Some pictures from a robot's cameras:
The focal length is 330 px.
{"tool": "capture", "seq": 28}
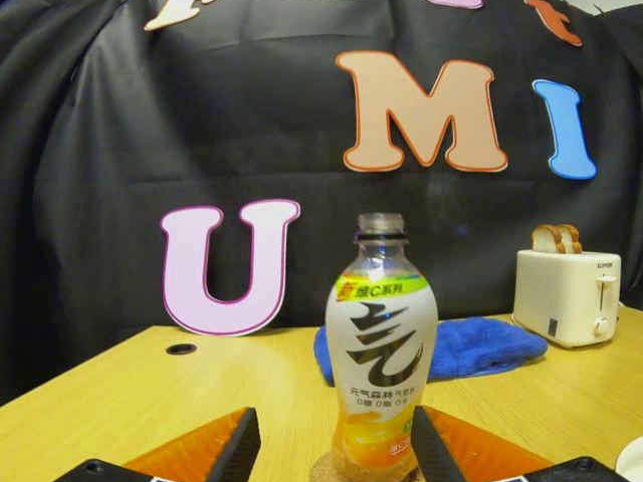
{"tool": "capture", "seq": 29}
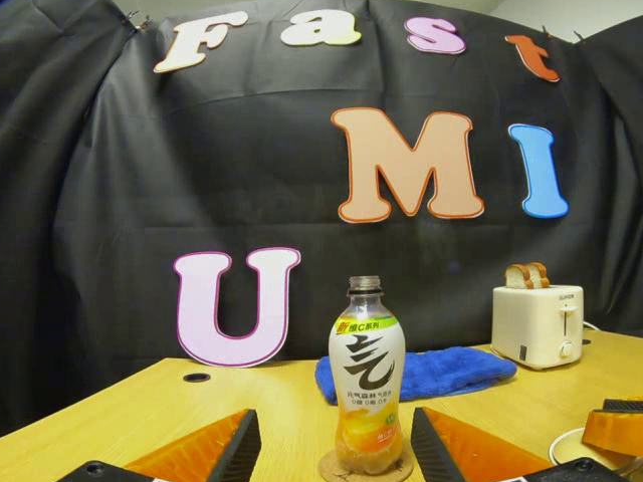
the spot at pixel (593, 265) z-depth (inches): 25.7
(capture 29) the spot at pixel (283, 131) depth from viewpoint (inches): 28.1
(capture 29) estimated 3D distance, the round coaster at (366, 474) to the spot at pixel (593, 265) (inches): 33.7
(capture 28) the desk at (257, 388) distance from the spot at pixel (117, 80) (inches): 31.8
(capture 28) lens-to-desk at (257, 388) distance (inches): 13.7
